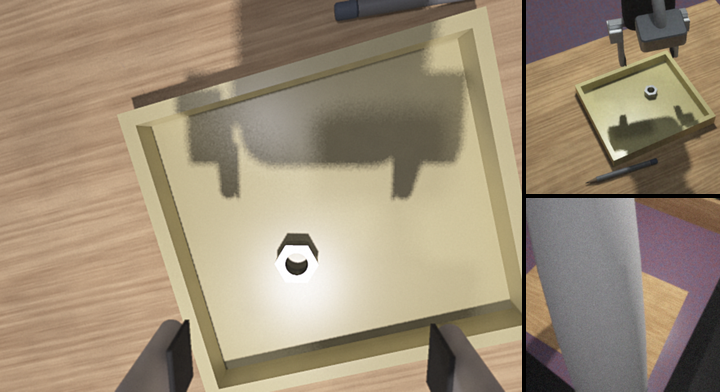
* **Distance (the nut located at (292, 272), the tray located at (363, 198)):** 5.3 cm.
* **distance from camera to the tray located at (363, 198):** 19.1 cm.
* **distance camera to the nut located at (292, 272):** 19.5 cm.
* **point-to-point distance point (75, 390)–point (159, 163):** 15.0 cm.
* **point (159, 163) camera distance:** 19.9 cm.
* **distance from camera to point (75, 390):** 23.3 cm.
